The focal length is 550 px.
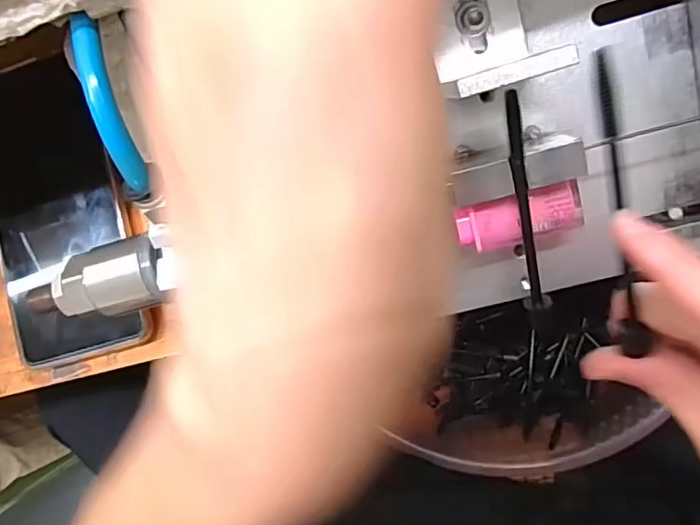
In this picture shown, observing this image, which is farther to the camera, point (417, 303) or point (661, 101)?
point (661, 101)

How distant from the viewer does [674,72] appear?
0.706 feet

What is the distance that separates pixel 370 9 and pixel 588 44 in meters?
0.177

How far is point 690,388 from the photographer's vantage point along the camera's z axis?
17.6cm

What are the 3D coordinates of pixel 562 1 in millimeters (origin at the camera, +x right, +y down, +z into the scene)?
(83, -102, 209)

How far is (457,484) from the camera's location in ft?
1.397

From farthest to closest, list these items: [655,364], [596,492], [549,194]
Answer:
1. [596,492]
2. [549,194]
3. [655,364]

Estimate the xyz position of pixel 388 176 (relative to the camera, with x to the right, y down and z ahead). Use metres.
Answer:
(0.006, -0.013, 0.081)

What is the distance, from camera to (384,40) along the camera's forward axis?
0.244 ft

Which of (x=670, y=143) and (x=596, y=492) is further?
(x=596, y=492)

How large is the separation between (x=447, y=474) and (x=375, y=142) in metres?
0.401

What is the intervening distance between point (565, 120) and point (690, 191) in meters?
0.062

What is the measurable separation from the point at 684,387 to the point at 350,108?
160 millimetres

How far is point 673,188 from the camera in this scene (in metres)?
0.230

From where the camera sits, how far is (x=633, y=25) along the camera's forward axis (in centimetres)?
21.1

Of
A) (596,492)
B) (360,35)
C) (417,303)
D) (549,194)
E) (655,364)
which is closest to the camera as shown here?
(360,35)

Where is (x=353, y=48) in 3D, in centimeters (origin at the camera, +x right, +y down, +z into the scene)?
(0.0, -2.8, 7.1)

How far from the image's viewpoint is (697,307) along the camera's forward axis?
0.150 m

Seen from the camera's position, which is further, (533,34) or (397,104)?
(533,34)

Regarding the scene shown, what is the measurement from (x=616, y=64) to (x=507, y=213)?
0.075 m

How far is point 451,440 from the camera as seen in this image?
0.473 metres

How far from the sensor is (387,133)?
7.9 centimetres
